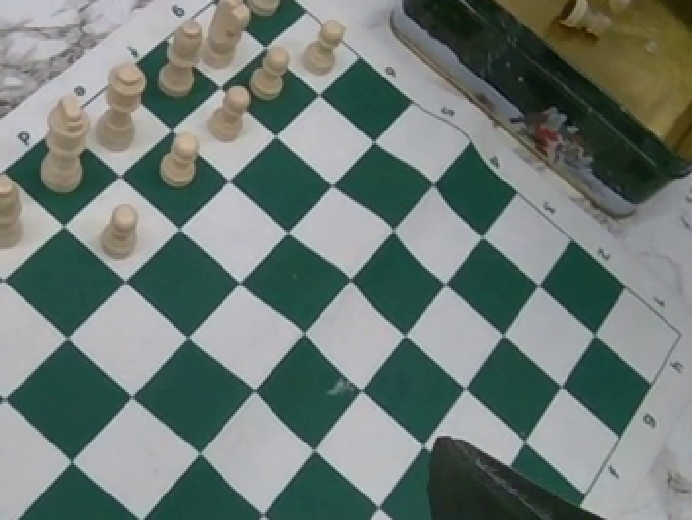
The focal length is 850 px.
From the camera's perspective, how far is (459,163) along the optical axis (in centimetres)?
45.4

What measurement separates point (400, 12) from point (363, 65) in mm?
37

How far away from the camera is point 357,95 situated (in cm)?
45.5

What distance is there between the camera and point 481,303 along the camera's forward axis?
42.8cm

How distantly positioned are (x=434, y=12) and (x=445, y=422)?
0.210 metres

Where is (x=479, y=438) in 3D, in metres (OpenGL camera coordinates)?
(0.060, -0.082, -0.395)

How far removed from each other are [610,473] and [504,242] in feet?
0.404

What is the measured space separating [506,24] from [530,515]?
0.369m

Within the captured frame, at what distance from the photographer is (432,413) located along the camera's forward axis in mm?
392

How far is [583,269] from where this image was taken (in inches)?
18.10

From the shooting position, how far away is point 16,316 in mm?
339

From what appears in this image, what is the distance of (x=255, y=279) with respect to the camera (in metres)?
0.387

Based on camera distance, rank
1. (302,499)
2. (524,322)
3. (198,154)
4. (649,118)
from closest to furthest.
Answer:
(302,499) < (198,154) < (524,322) < (649,118)

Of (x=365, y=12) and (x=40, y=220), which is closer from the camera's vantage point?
(x=40, y=220)

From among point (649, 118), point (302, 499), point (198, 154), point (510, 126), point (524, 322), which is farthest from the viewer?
point (649, 118)

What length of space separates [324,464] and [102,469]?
0.312 feet

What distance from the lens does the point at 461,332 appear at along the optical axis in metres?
0.416

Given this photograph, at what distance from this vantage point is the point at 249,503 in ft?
1.122

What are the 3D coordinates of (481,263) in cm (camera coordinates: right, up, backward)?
(6.5, -0.3, -43.8)

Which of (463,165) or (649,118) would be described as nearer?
(463,165)

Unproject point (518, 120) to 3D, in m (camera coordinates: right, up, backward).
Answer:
(0.088, 0.072, -0.476)

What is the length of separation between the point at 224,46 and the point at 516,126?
0.534 ft
